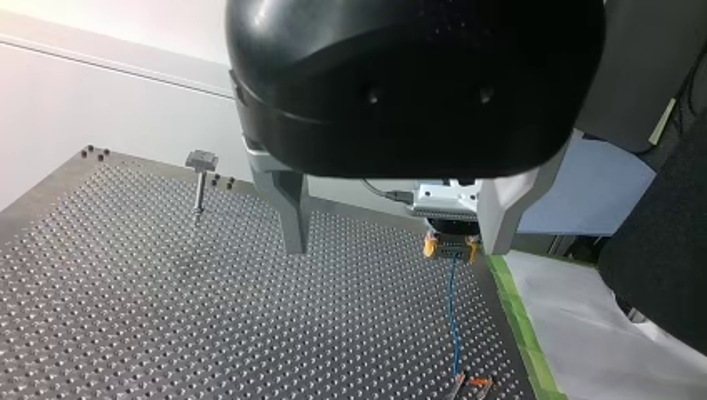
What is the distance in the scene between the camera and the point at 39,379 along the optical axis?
516 millimetres

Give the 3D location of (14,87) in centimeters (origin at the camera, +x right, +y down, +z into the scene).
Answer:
(-93.5, -34.8, 137.3)

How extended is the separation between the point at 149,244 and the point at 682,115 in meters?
1.303

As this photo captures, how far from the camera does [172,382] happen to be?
558mm

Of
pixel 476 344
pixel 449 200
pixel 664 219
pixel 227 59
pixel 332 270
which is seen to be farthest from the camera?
pixel 227 59

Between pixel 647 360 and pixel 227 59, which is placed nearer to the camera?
pixel 647 360

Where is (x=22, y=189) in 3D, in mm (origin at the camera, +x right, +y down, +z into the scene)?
(-1005, -79, 1516)

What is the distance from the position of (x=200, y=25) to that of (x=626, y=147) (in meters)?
1.312

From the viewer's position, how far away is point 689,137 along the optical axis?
3.175ft

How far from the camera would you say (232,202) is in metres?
0.946

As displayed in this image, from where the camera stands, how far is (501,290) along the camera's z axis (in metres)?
0.922

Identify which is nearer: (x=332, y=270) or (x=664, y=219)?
(x=332, y=270)

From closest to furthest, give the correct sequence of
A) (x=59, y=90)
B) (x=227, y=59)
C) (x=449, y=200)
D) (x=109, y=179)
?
(x=449, y=200)
(x=109, y=179)
(x=59, y=90)
(x=227, y=59)

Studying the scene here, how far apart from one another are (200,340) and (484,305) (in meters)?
0.471

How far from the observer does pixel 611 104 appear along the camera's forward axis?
1.445 metres

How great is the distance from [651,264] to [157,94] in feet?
4.188

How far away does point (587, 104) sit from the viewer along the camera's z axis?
59.23 inches

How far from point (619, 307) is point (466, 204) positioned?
2.257 ft

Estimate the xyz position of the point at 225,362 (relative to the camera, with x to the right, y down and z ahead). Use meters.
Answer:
(-0.158, 0.174, 0.602)

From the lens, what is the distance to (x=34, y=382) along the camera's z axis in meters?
0.511

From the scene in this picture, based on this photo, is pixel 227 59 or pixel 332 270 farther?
pixel 227 59

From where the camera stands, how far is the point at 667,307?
0.971 m

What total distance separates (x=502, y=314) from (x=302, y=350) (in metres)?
0.374
